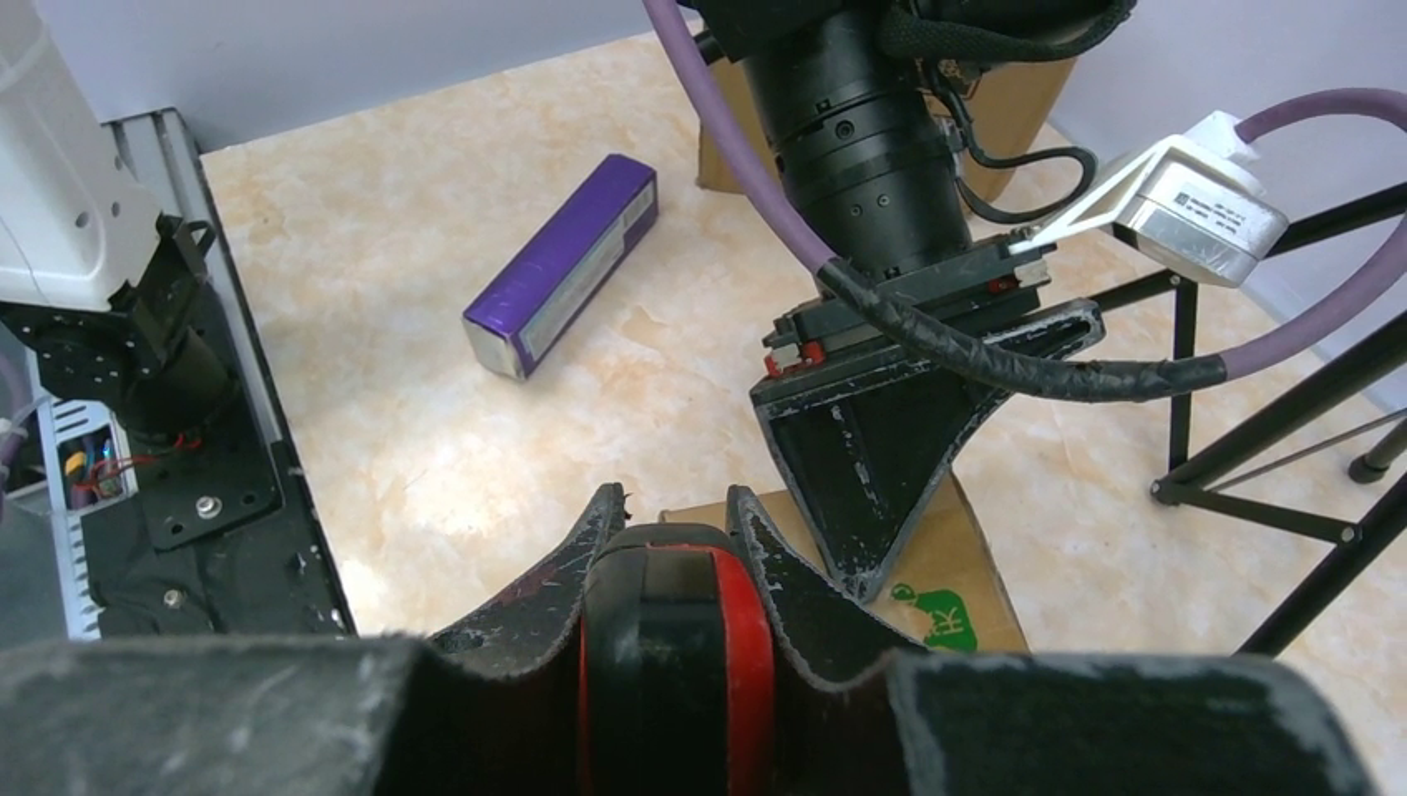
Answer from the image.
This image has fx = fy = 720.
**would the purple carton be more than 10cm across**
nope

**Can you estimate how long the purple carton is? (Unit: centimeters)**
19.1cm

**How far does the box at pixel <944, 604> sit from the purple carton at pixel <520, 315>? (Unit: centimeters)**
32.1cm

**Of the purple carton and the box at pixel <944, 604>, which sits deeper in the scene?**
the purple carton

